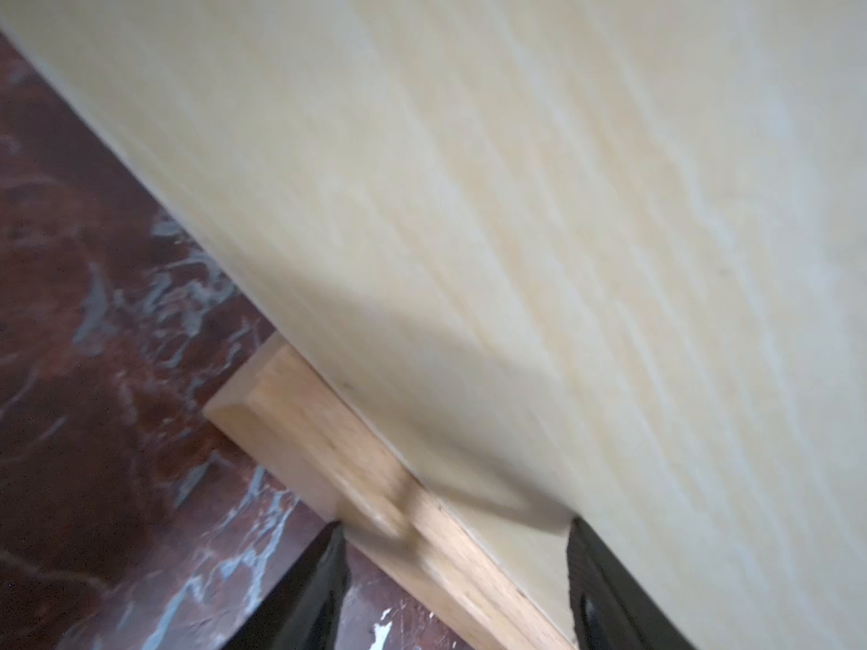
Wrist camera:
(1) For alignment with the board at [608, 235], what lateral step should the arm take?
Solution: Probably 2.0 centimetres to the right.
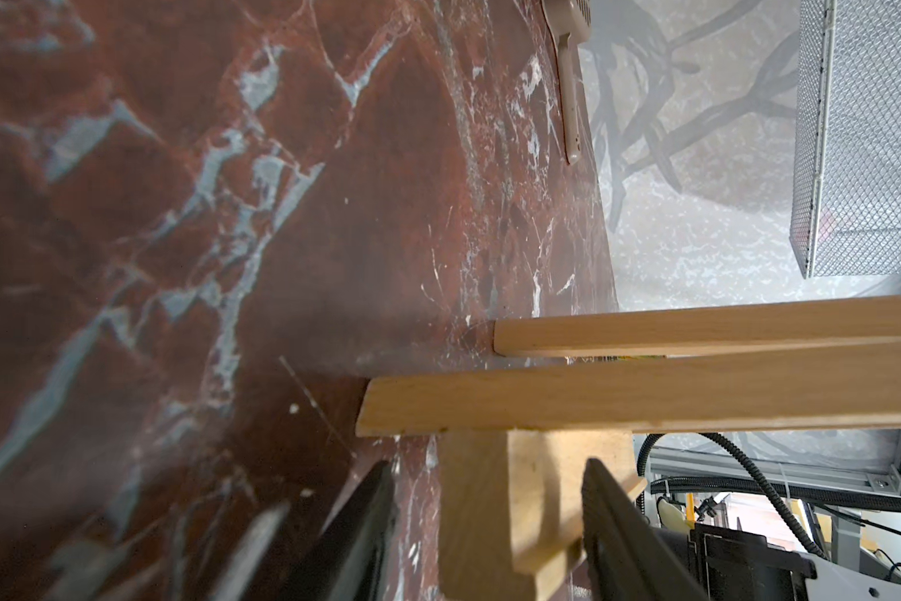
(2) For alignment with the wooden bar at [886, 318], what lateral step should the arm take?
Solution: Probably 12.1 centimetres to the right.
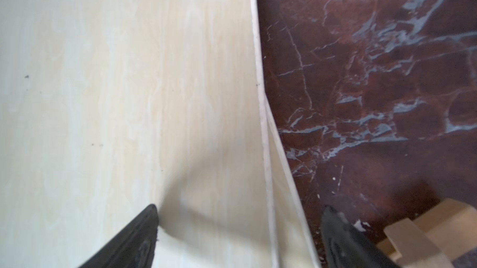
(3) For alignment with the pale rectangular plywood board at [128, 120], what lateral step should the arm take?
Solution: Probably 6.9 centimetres to the left.
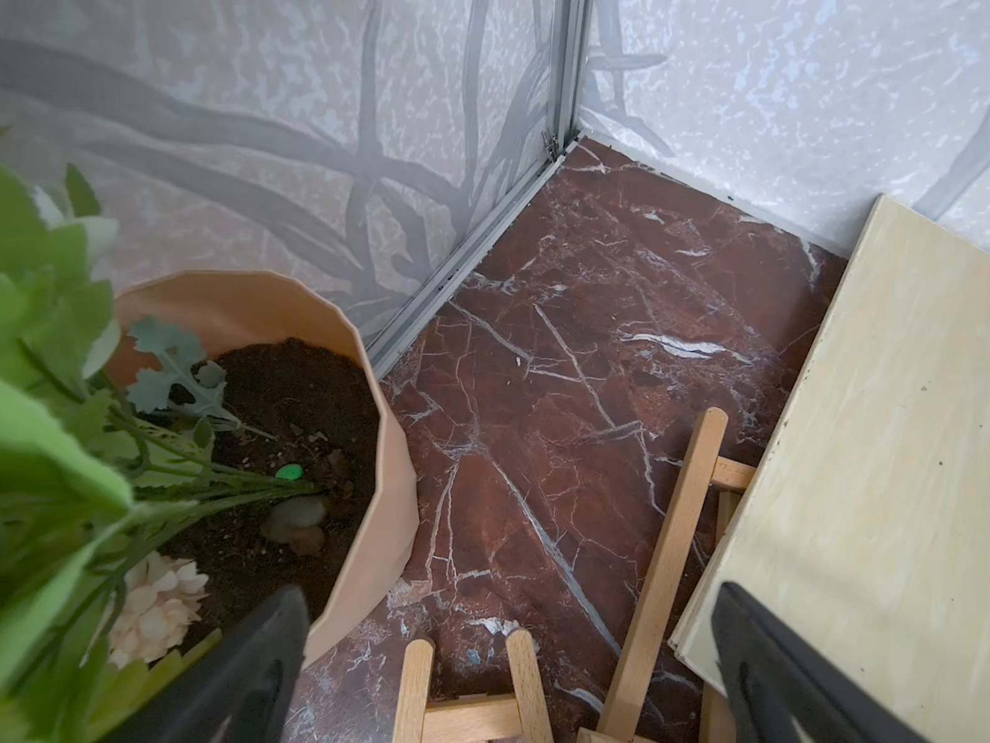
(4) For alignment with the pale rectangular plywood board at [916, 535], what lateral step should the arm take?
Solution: Probably 29.2 centimetres to the right.
